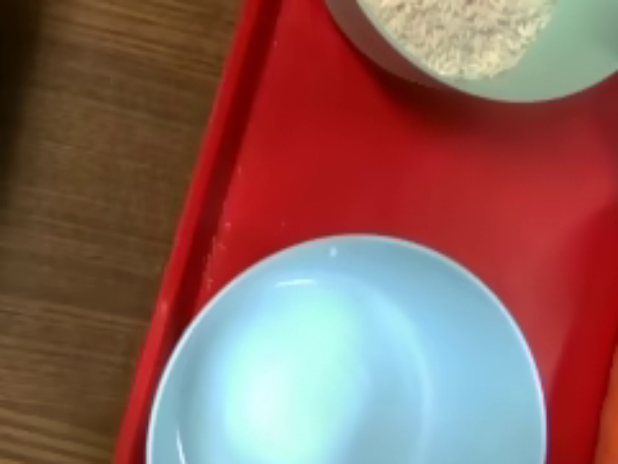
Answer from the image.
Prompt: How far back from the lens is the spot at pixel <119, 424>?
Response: ~10.3 inches

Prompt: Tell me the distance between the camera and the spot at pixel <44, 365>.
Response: ~10.0 inches

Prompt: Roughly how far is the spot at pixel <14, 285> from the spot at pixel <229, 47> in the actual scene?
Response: ~4.1 inches

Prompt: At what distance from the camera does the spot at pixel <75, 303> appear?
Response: ~10.1 inches

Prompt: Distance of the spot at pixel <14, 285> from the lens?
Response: ~9.8 inches

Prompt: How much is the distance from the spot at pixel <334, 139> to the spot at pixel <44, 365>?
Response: ~4.7 inches

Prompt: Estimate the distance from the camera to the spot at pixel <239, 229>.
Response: ~10.7 inches

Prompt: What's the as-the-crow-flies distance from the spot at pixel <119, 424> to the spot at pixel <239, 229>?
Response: ~2.9 inches

